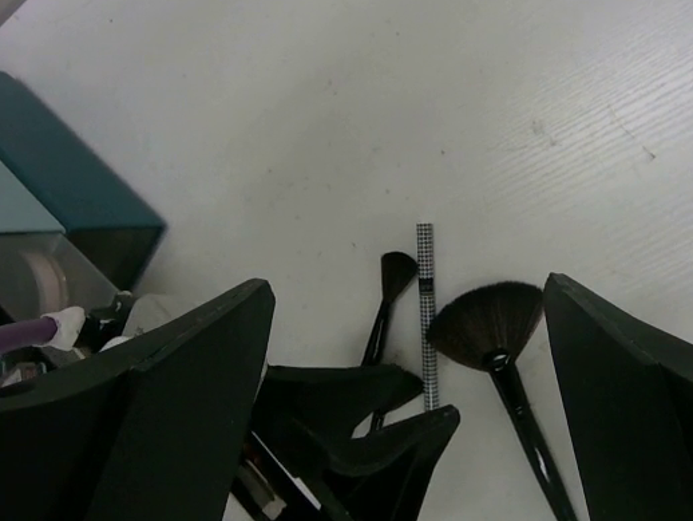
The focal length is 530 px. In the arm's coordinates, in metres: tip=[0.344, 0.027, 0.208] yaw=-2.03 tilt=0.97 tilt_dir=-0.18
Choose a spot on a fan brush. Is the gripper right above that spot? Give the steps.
Fan brush: at (486, 326)
Going straight down, the gripper lands at: (531, 261)
Offset right in the image ≈ -0.026 m
Offset up in the image ≈ -0.038 m
Image right, in the arm's axes = (cos(yaw), sin(yaw)) = (cos(-2.03), sin(-2.03)) = (-0.443, -0.896)
Image up, in the arm's axes = (-sin(yaw), cos(yaw)) = (0.896, -0.443)
Move = offset right · image right + offset up · image up = -0.026 · (-0.443, -0.896) + (-0.038) · (0.896, -0.443) = (-0.023, 0.040) m
New position = tip + move = (0.344, 0.027) + (-0.023, 0.040) = (0.321, 0.067) m
Distance to move = √((-0.023)² + 0.040²) = 0.046 m
Lined up (within 0.02 m)? 0.046 ≥ 0.02, so no
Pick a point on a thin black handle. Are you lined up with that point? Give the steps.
Thin black handle: at (501, 366)
Going straight down, the gripper lands at: (531, 261)
Offset right in the image ≈ -0.018 m
Offset up in the image ≈ -0.063 m
Image right, in the arm's axes = (cos(yaw), sin(yaw)) = (cos(-2.03), sin(-2.03)) = (-0.443, -0.896)
Image up, in the arm's axes = (-sin(yaw), cos(yaw)) = (0.896, -0.443)
Move = offset right · image right + offset up · image up = -0.018 · (-0.443, -0.896) + (-0.063) · (0.896, -0.443) = (-0.048, 0.044) m
New position = tip + move = (0.344, 0.027) + (-0.048, 0.044) = (0.296, 0.071) m
Distance to move = √((-0.048)² + 0.044²) = 0.065 m
Lined up (within 0.02 m)? 0.065 ≥ 0.02, so no
